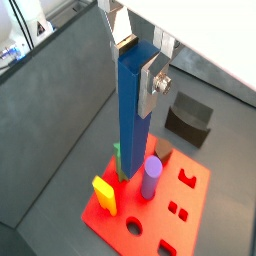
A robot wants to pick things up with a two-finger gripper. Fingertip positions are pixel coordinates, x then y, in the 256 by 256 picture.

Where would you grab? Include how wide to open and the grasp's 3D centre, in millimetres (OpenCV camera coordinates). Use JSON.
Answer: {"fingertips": [[99, 206], [110, 183]], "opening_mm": 38, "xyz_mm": [-37, 93, 295]}

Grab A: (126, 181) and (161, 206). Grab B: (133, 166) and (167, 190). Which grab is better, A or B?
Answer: B

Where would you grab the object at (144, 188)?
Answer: [[138, 168], [164, 181]]

